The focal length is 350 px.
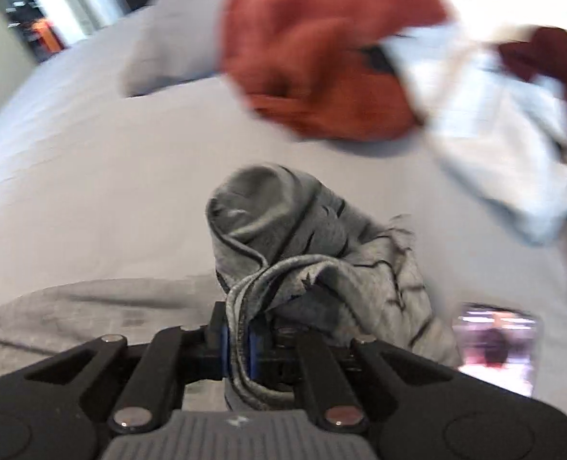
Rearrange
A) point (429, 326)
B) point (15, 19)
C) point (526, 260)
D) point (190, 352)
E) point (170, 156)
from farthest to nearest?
1. point (15, 19)
2. point (170, 156)
3. point (526, 260)
4. point (429, 326)
5. point (190, 352)

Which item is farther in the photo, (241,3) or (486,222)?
(241,3)

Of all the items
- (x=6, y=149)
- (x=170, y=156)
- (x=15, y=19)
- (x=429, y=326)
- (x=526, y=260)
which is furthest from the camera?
(x=15, y=19)

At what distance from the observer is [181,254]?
0.33 m

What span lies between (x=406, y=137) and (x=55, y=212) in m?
0.44

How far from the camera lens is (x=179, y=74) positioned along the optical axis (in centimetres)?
52.6

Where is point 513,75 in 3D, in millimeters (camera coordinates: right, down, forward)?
(216, -139, 260)

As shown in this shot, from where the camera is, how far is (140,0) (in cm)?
200.8

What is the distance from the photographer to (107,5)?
76.89 inches

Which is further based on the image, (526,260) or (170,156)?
(170,156)

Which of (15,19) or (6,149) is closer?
(6,149)

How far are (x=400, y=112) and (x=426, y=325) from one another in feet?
0.76

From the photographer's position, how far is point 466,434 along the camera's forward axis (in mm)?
49

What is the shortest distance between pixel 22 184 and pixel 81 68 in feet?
1.22

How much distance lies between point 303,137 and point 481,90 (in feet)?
0.63

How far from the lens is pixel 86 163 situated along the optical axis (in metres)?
0.45

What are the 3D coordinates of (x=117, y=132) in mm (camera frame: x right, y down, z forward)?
(-240, -143, 476)

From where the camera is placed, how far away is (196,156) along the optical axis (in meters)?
0.40

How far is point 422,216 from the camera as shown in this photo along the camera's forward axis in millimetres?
293

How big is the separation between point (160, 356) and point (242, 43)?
0.46 m

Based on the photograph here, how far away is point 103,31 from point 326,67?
0.82 metres

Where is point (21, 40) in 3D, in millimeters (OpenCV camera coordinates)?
(-1960, -1480, 1951)

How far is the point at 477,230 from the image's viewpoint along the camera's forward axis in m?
0.27
